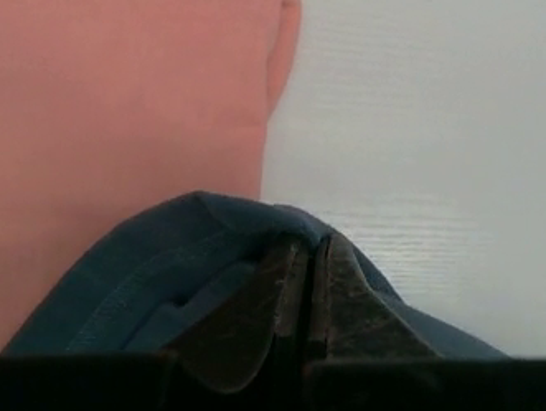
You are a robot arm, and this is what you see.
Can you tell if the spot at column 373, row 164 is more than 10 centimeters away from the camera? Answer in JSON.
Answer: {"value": true}
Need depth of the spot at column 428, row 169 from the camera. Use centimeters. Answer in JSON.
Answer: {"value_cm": 27.6}
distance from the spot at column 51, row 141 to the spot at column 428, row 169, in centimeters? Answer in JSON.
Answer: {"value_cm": 15.4}
